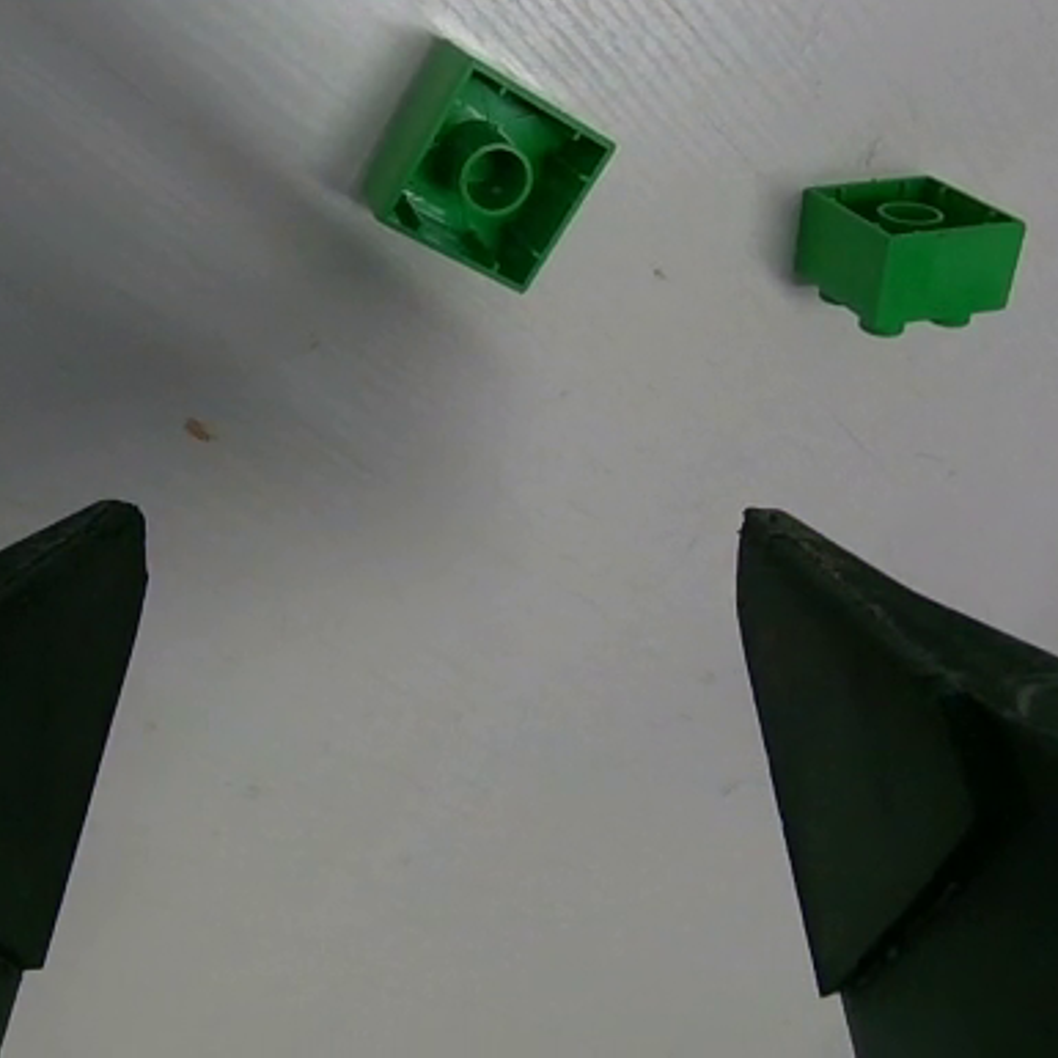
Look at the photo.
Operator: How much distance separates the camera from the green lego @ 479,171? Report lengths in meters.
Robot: 0.196
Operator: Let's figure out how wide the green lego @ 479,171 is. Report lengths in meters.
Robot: 0.037
